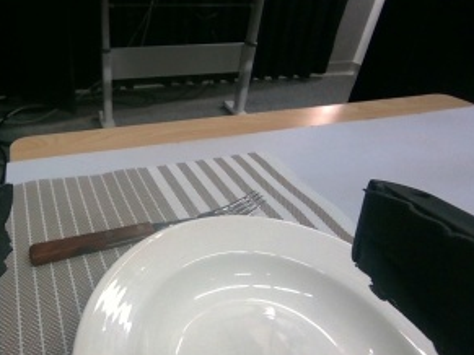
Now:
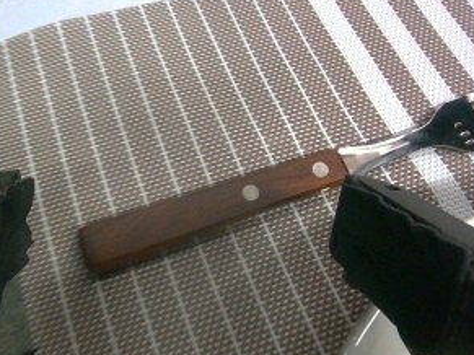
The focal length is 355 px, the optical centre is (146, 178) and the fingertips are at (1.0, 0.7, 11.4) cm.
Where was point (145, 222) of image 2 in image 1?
[60, 241]
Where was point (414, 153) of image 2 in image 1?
[186, 222]
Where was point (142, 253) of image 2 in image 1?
[57, 256]
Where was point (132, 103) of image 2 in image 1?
[65, 210]
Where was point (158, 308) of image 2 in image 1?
[60, 276]
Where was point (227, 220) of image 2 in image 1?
[97, 244]
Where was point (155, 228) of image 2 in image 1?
[64, 243]
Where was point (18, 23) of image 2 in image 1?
[19, 180]
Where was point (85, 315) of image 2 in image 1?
[25, 278]
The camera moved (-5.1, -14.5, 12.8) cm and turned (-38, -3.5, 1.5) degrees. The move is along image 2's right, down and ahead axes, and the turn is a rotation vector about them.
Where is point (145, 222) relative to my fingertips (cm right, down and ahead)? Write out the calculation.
Match in image 1: (60, 241)
Lens distortion: small
Corrected for the turn = (60, 241) rotated by (38, 3.5, -1.5) degrees = (74, -7)
Disparity in y = -7 − 222 = -229 px
Pixels from centre = -7 − 178 = -185 px
Depth = (focal length × move down − pixels from centre × move ahead) / disparity = (355 × (-14.5) − (-185) × 12.8) / (-229) = (-5147.5 − (-2368)) / (-229) = -2779.5 / (-229) = 12.1 cm
Right of the camera = (x − centre x) × depth / focal length = (145 − 146) × 12.1 / 355 = 0.0 cm
Down from the camera = (y − centre y) × depth / focal length = (222 − 178) × 12.1 / 355 = 1.5 cm
Offset = (right, down, depth) − fingertips = (0.0, 1.5, 12.1) − (1.0, 0.7, 11.4) = (-1.0, 0.8, 0.7) cm
Is that point where the fingertips would close? yes
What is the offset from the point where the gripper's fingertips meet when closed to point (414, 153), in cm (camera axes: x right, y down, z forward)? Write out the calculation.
Match in image 1: (186, 222)
Lens distortion: small
Corrected for the turn = (186, 222) rotated by (38, 3.5, -1.5) degrees = (215, -37)
Disparity in x = 215 − 414 = -199 px
Pixels from centre = 215 − 146 = 69 px
Depth = (focal length × move right − pixels from centre × move ahead) / disparity = (355 × (-5.1) − 69 × 12.8) / (-199) = (-1810.5 − 883.2) / (-199) = -2693.7 / (-199) = 13.5 cm
Right of the camera = (x − centre x) × depth / focal length = (414 − 146) × 13.5 / 355 = 10.2 cm
Down from the camera = (y − centre y) × depth / focal length = (153 − 178) × 13.5 / 355 = -1.0 cm
Offset = (right, down, depth) − fingertips = (10.2, -1.0, 13.5) − (1.0, 0.7, 11.4) = (9.2, -1.7, 2.1) cm
Is that point where the fingertips would close? no
